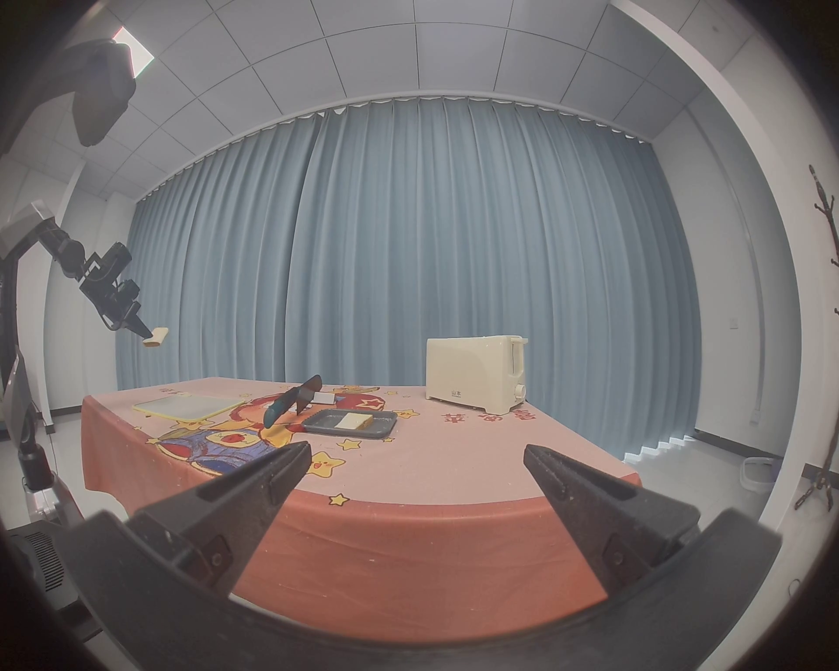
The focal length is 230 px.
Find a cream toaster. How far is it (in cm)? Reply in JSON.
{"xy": [467, 371], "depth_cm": 48.6}
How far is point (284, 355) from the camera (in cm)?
129.9
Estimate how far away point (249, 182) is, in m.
1.372
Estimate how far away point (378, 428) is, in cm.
37.2
